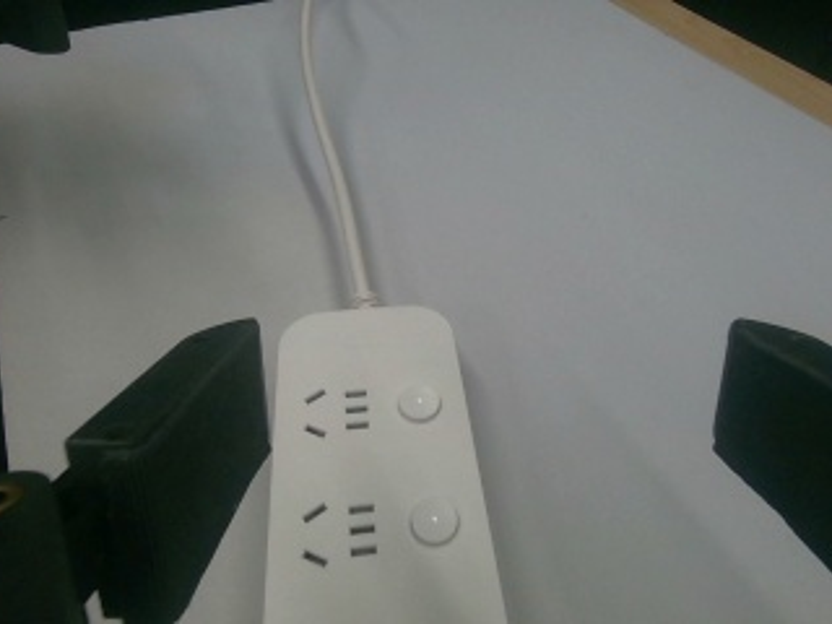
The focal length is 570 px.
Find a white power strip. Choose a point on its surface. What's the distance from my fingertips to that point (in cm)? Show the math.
Where the fingertips would meet: pixel (472, 344), depth ~ 11.2 cm
White power strip: pixel (380, 544), depth ~ 17.0 cm
Ahead = object depth - fingertip depth = 17.0 - 11.2 = 5.8 cm
Right of the fingertips ~ -2.3 cm
Down from the fingertips ~ 6.4 cm
Total distance = sqrt(ahead**2 + right**2 + down**2) = sqrt(5.8**2 + (-2.3)**2 + 6.4**2) = 8.9 cm
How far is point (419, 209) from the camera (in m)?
0.320
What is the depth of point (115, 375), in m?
0.241
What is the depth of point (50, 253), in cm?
28.5
